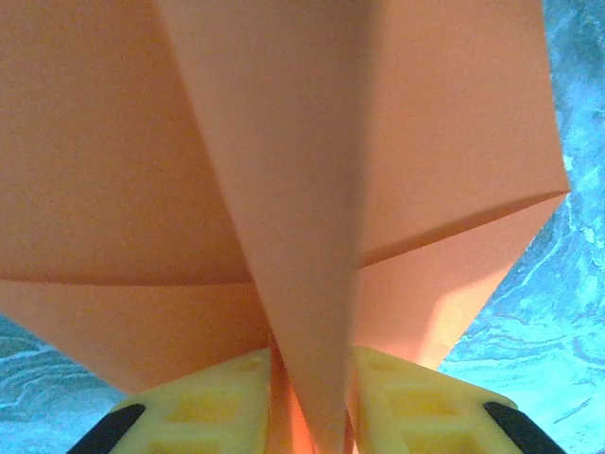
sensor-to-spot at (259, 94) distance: 70 millimeters
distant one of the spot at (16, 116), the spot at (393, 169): the spot at (393, 169)
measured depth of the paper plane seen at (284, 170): 76 millimeters
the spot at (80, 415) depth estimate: 85 millimeters
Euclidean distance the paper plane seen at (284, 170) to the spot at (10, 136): 47 millimeters
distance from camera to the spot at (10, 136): 62 millimeters
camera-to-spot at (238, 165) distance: 73 millimeters
